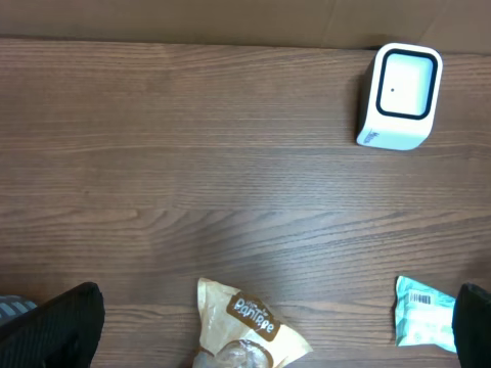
From the end effector fingertips to the pale crinkly packet at pixel (248, 338) it is 320 millimeters.
